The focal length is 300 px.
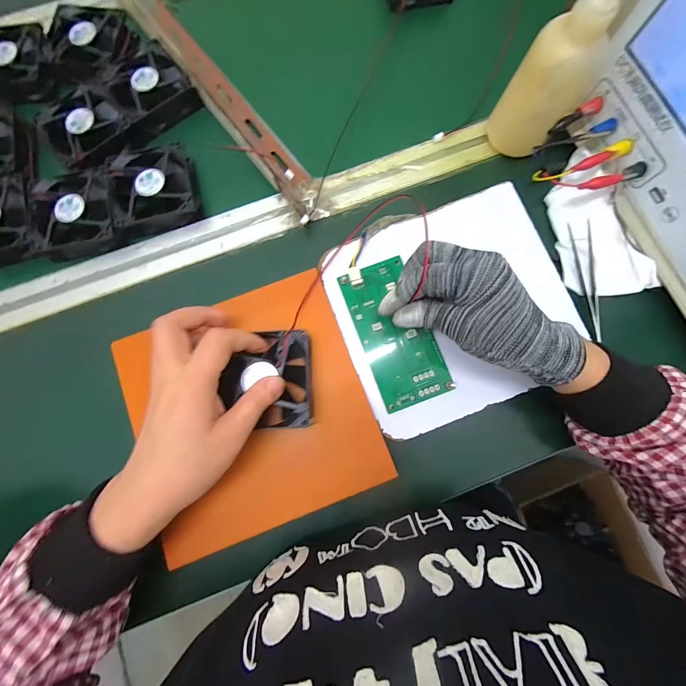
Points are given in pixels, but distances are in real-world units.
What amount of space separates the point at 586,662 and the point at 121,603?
29.1cm

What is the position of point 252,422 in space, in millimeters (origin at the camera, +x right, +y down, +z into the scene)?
(-66, 58, 222)

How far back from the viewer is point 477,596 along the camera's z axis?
0.565 ft

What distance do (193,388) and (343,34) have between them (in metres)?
0.553

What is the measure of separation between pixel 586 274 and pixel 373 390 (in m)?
0.235

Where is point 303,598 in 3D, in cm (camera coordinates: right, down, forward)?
(-2.5, 16.0, 19.0)

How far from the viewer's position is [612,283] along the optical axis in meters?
0.286

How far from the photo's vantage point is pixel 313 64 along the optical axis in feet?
1.508

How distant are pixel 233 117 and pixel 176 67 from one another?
0.282ft

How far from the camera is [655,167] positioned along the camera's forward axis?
10.46 inches

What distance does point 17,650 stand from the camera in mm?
176

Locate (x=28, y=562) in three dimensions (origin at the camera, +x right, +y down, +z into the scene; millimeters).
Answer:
(-196, 137, 189)

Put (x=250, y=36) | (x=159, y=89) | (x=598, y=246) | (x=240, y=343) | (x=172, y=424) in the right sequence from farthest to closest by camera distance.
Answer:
(x=250, y=36) > (x=159, y=89) > (x=598, y=246) > (x=240, y=343) > (x=172, y=424)

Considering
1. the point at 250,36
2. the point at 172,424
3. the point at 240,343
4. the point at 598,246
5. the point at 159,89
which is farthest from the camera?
the point at 250,36

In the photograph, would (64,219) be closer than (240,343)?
No

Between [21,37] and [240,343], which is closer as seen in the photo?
[240,343]

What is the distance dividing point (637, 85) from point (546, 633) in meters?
0.409

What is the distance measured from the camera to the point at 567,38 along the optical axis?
0.240 meters

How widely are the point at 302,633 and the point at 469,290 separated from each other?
23.3 centimetres

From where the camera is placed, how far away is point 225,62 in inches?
16.02

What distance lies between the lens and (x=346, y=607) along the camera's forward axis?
183mm

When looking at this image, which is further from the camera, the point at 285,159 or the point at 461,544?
the point at 285,159

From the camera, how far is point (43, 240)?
0.973 feet
